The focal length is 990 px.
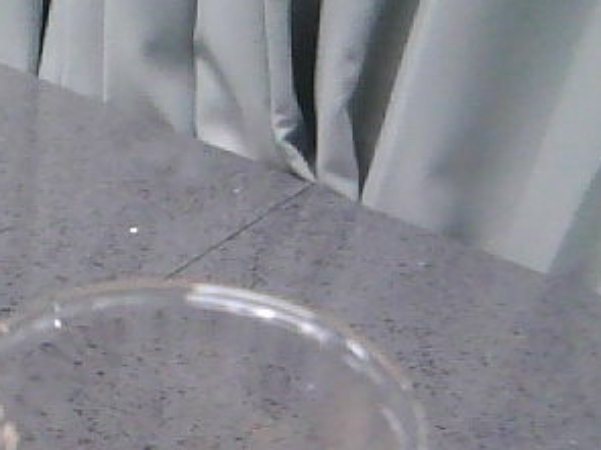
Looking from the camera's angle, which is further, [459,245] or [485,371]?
[459,245]

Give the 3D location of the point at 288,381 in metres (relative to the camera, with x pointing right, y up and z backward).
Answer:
(-0.001, -0.018, -0.112)

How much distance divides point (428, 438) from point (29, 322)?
0.930 ft

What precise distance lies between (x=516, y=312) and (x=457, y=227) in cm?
8.4

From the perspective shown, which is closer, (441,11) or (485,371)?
(485,371)

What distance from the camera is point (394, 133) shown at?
54.3 cm

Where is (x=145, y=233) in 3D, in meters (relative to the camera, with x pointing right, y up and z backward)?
(-0.073, -0.004, -0.470)

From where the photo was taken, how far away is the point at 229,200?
527 mm

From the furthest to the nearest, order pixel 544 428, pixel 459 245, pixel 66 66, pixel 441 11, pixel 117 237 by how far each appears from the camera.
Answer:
pixel 66 66, pixel 459 245, pixel 441 11, pixel 117 237, pixel 544 428

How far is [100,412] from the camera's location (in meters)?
0.113

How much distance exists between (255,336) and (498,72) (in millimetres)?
434

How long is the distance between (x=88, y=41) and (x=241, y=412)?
528 mm

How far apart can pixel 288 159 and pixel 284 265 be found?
0.115 meters

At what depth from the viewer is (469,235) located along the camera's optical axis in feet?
1.828

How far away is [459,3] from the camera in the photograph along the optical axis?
50.8 centimetres

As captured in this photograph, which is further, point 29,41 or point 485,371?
point 29,41

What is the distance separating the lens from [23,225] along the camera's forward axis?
0.449 metres

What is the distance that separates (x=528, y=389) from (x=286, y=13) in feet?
0.768

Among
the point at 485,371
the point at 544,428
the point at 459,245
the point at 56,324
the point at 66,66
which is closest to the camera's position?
the point at 56,324

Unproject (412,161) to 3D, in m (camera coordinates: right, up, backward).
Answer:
(0.059, 0.033, -0.545)

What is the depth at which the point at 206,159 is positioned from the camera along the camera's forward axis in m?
0.572

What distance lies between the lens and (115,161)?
0.539 metres

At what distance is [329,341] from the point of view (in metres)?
0.109
